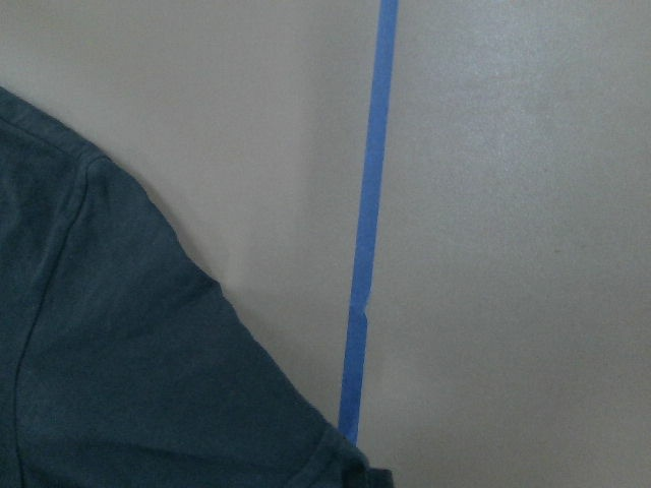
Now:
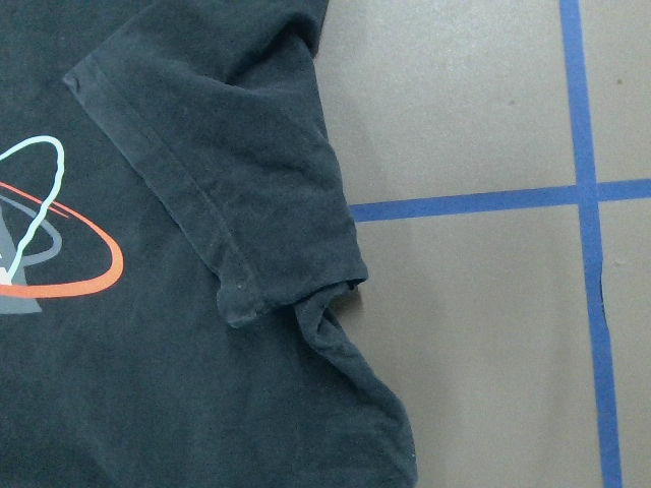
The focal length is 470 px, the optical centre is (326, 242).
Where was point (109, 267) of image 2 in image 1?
out of view
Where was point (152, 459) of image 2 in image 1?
out of view
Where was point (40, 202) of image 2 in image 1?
out of view
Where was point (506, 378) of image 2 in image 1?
out of view
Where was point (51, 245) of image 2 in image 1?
out of view
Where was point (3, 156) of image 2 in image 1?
out of view
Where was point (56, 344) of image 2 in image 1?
out of view
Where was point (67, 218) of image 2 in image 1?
out of view
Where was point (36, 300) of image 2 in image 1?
out of view
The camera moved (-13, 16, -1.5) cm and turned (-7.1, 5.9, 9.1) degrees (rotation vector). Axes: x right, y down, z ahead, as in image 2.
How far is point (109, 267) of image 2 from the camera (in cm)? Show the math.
Same point in image 1: out of view, so can't triangulate
Depth by eye ≈ 27.2 cm
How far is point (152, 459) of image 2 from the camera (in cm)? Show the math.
Same point in image 1: out of view, so can't triangulate
Depth by eye ≈ 25.9 cm
